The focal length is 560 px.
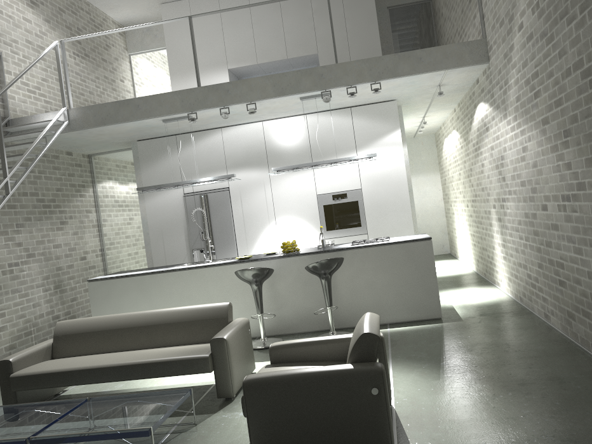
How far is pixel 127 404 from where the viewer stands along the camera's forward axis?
4066 mm

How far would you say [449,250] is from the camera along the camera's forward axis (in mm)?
14024

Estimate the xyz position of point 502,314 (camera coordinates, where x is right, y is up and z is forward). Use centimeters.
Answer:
(239, -107, 650)

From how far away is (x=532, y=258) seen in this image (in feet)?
20.0

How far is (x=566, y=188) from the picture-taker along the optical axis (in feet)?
15.4

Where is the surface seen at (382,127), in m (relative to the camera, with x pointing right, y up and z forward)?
(1.32, 1.44, 8.57)

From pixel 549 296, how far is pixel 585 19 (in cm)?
285

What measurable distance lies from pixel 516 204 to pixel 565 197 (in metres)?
1.77

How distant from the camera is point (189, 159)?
904 centimetres

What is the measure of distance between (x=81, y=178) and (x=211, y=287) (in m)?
3.98

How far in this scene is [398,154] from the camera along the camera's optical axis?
855 centimetres

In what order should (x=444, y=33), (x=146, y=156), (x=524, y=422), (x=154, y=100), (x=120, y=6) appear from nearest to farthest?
(x=524, y=422) → (x=154, y=100) → (x=146, y=156) → (x=444, y=33) → (x=120, y=6)

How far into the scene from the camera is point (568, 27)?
415 cm

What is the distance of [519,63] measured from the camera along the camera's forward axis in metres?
5.58

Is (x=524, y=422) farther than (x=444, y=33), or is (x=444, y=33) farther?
(x=444, y=33)

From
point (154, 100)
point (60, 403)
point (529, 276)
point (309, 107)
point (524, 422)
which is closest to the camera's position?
point (524, 422)

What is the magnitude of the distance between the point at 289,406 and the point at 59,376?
253 centimetres

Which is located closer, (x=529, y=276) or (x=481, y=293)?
(x=529, y=276)

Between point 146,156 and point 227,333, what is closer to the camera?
point 227,333

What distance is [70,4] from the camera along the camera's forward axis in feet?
33.0

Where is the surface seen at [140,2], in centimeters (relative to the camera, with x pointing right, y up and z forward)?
(-305, 431, 1104)

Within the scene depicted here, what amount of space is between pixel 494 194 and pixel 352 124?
7.79 feet

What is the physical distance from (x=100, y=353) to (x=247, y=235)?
3.82 metres
